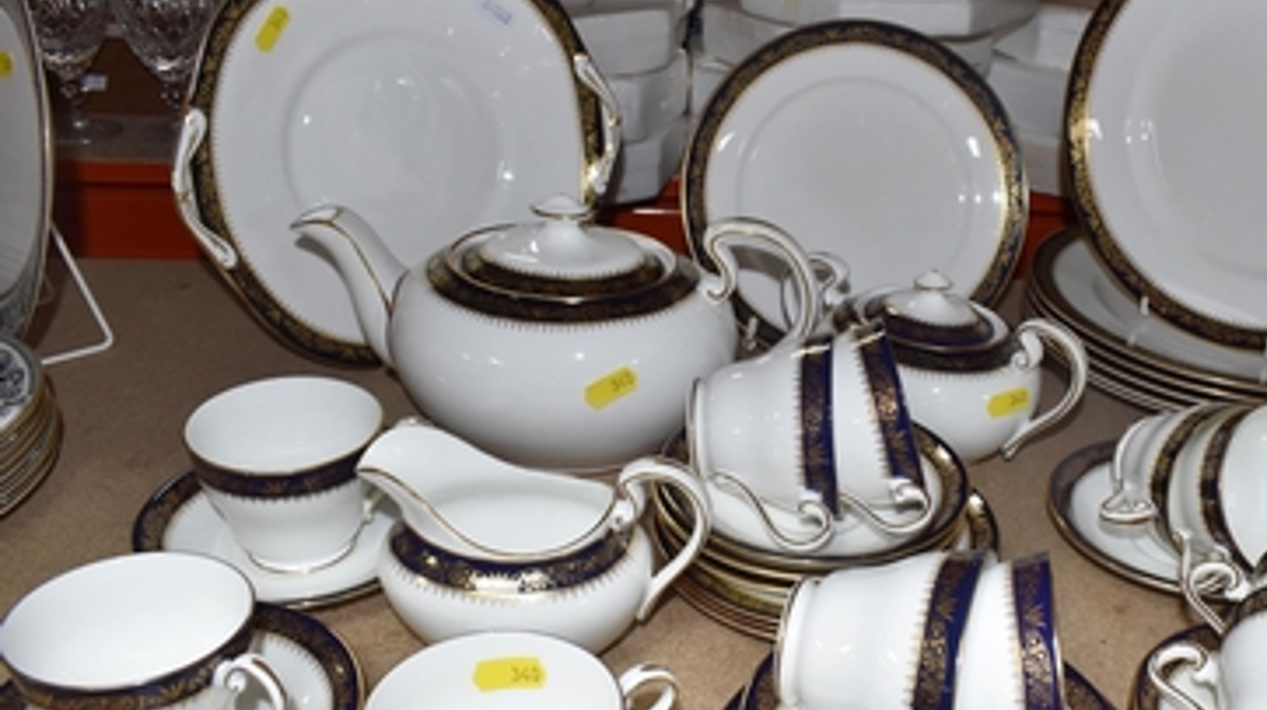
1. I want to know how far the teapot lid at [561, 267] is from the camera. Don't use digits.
nine hundred forty-four millimetres
